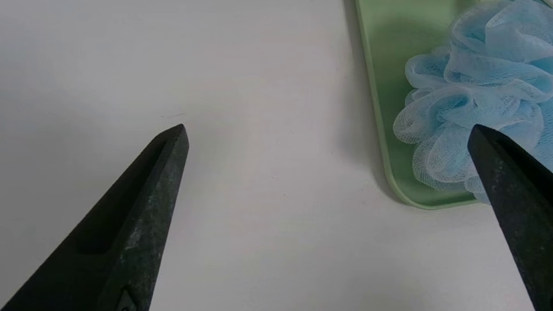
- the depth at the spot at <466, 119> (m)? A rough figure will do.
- 0.21 meters
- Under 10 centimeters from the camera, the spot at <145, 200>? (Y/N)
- Y
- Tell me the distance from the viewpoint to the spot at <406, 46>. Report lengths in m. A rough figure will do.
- 0.31 meters
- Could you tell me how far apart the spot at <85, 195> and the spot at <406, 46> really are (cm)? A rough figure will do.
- 27 centimeters
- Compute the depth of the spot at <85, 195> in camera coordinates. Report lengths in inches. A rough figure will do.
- 10 inches
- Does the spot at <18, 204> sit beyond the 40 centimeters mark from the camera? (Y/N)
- N
